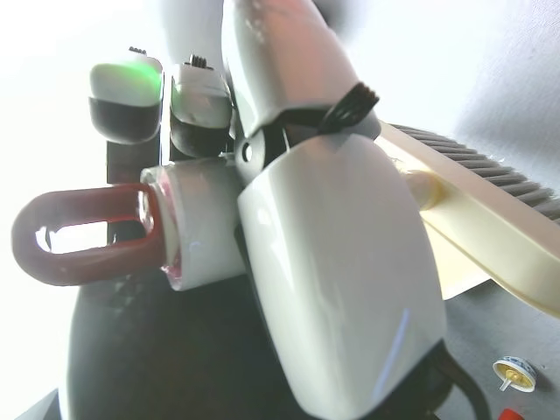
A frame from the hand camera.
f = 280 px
For this image, determine the depth of the spot at (515, 140).
A. 11.4 cm B. 19.2 cm C. 32.3 cm
B
The spot at (472, 352) or the spot at (444, 68): which one is farther away from the camera?
A. the spot at (472, 352) B. the spot at (444, 68)
A
I'd like the distance from the camera to the spot at (489, 293).
A. 28.4 cm B. 49.0 cm
A
please estimate depth for the spot at (407, 109)
A. 24.4 cm B. 15.9 cm
A
farther from camera: the spot at (395, 15) than the spot at (526, 76)?
A. Yes B. No
A
